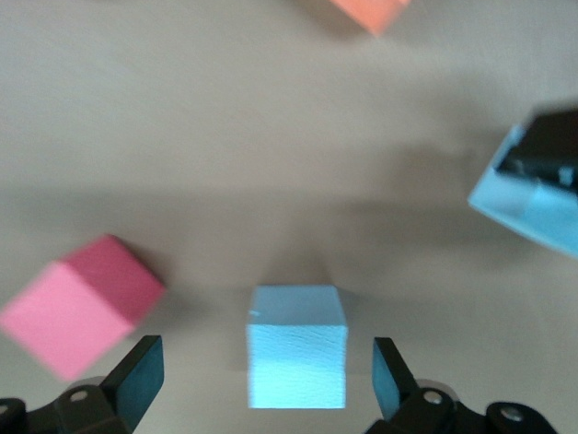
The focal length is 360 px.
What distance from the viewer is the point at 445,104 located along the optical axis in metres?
0.240

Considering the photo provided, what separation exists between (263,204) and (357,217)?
6.8cm

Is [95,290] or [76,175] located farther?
[76,175]

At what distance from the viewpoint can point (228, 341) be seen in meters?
0.278

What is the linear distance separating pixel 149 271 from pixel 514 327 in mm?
284

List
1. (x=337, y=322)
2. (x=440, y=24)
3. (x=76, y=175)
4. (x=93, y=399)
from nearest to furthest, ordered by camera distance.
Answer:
1. (x=93, y=399)
2. (x=337, y=322)
3. (x=440, y=24)
4. (x=76, y=175)

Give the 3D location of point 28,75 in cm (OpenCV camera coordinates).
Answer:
(-17.4, -9.5, 23.9)

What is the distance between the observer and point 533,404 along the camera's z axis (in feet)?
0.947

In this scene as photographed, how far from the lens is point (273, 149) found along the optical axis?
24.7 cm

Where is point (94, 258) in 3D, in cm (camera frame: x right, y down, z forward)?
(-12.6, 2.7, 23.0)

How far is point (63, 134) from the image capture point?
0.247 metres

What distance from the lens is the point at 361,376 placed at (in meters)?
0.285

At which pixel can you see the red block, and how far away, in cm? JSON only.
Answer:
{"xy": [77, 306], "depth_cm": 21.1}

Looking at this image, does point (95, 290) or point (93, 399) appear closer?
point (93, 399)

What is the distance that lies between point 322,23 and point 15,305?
0.258m

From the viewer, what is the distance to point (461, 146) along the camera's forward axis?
9.66 inches

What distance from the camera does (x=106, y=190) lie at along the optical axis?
0.255m

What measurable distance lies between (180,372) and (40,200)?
169 mm
